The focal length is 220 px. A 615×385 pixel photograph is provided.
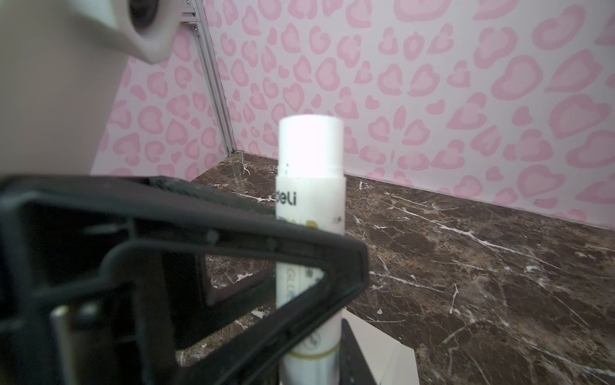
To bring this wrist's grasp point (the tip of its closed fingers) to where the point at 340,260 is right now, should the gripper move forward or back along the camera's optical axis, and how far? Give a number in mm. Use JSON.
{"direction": "back", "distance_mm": 27}

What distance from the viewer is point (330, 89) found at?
0.58 m

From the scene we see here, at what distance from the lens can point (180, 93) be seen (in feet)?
2.16

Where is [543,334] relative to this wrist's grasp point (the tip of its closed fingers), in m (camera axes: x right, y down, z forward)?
(0.323, 0.128, 0.196)

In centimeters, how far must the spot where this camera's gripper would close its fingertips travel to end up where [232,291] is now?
3.3

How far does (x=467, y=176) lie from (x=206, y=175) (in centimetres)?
72.8

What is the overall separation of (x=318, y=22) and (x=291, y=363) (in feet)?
2.06

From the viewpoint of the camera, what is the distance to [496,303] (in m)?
0.33

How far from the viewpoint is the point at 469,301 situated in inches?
13.02

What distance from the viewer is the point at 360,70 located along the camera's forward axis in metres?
0.53

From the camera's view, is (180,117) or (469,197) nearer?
(469,197)

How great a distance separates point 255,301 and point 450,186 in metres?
0.61

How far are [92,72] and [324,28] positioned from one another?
57.4 cm

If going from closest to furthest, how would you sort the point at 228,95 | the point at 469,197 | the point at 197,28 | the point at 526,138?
the point at 526,138
the point at 469,197
the point at 197,28
the point at 228,95

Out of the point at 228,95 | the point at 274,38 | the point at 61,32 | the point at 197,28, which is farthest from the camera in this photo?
the point at 228,95

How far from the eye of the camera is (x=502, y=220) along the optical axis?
459 millimetres

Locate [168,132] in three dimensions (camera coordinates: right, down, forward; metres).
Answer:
(-0.413, -0.173, 0.651)

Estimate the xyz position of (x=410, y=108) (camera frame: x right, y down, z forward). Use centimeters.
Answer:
(25.1, -18.9, 51.6)

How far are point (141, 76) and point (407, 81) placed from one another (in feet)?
2.19

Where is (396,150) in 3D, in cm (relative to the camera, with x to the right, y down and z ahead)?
(24.4, -10.7, 57.7)

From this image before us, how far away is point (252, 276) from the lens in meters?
0.10

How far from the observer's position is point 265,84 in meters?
0.66

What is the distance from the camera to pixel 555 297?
0.33 m

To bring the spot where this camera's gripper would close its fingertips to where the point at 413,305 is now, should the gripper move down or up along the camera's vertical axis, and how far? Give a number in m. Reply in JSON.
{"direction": "down", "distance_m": 0.110}

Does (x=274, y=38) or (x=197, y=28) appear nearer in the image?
(x=274, y=38)

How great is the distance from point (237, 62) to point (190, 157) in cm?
32.7

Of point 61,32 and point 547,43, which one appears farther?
point 547,43
